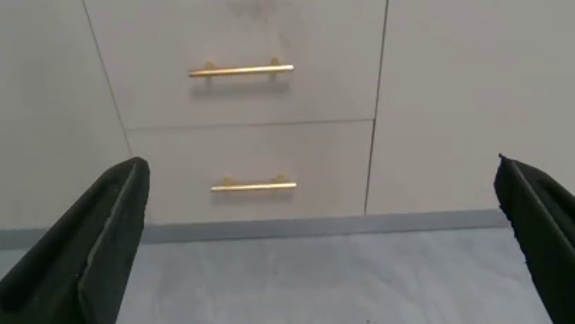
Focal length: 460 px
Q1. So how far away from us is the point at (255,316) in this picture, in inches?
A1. 33.4 inches.

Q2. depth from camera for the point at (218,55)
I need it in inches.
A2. 26.6 inches.

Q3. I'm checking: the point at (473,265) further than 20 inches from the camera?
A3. Yes.

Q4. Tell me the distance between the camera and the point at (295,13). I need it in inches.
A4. 25.3 inches.

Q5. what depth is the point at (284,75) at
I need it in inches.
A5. 27.6 inches.

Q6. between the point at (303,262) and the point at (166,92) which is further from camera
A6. The point at (303,262).

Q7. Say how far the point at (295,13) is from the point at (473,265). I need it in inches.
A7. 23.7 inches.

